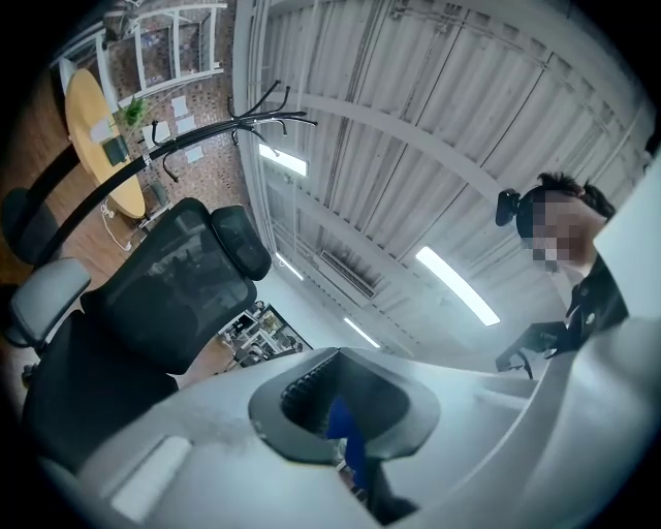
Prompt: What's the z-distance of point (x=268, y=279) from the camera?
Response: 415 cm

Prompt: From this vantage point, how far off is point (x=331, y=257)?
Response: 293 cm

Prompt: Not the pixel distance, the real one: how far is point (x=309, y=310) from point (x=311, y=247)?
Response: 168 cm

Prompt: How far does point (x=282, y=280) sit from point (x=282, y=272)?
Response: 24 cm

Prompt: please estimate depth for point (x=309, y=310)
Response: 395 cm

